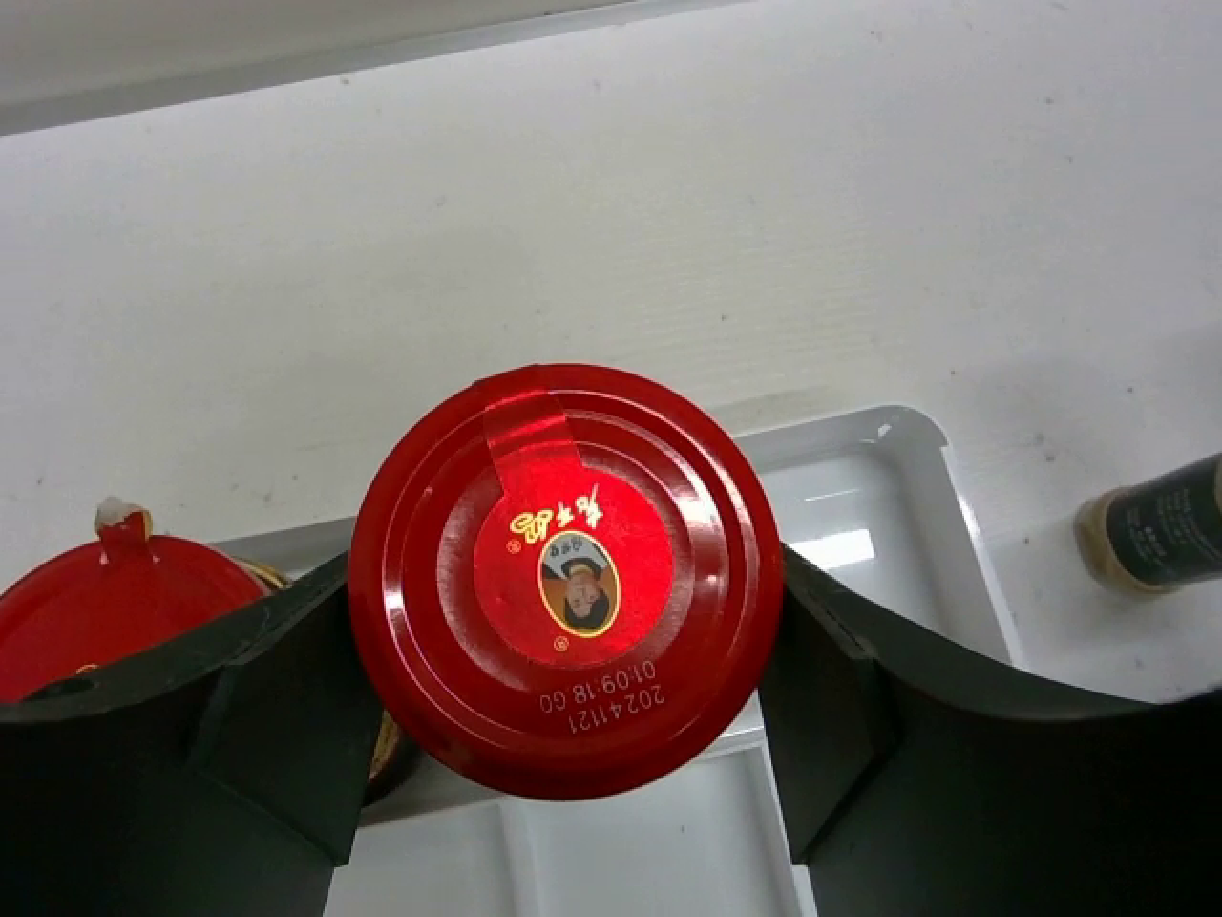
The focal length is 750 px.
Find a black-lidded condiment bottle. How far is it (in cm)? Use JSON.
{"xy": [1148, 535], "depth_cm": 24.2}
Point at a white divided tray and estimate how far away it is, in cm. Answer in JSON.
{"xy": [867, 505], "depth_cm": 27.7}
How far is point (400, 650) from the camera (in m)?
0.104
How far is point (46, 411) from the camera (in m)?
0.297
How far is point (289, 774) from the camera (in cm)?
9.4
